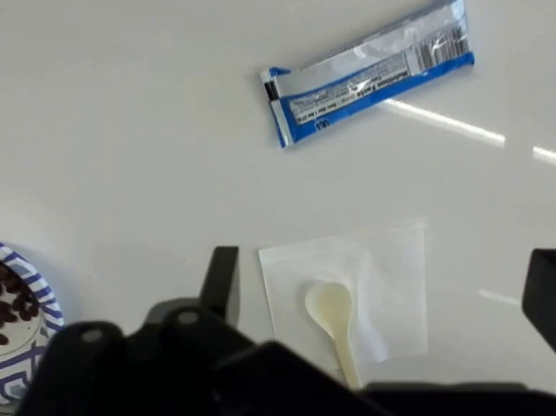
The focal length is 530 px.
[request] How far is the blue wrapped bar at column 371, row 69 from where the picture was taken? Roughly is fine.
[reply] about 13 in
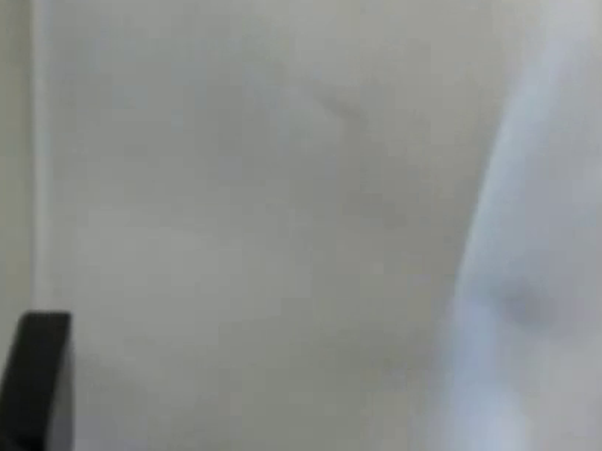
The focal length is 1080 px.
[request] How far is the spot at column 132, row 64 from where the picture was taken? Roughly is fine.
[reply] about 6 in
